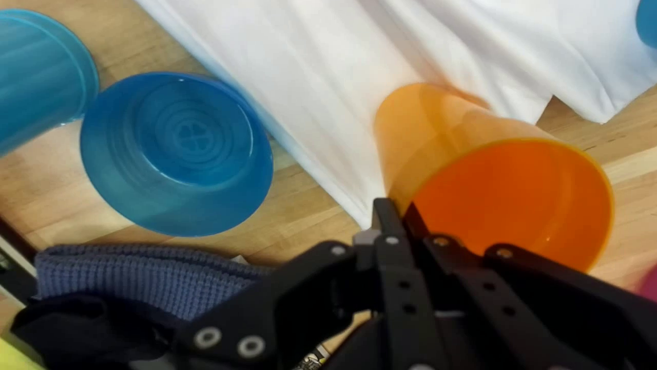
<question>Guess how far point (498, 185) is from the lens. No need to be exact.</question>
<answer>21 cm</answer>
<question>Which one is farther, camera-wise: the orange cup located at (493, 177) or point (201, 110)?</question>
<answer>point (201, 110)</answer>
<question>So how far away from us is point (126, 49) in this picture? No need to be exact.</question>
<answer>24 cm</answer>
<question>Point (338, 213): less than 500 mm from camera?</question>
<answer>yes</answer>
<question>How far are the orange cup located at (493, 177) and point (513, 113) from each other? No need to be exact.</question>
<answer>8 cm</answer>
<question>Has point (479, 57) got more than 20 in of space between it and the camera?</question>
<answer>no</answer>
